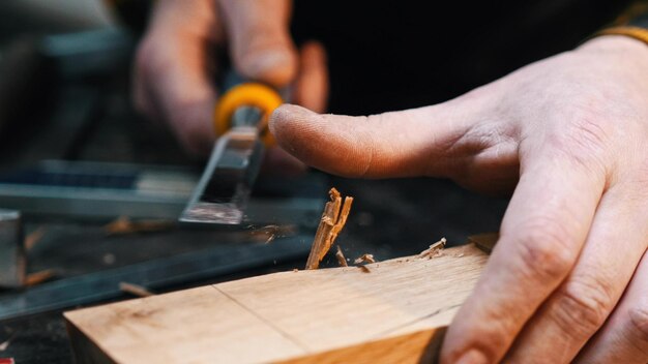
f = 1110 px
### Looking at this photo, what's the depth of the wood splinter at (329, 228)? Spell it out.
twelve inches

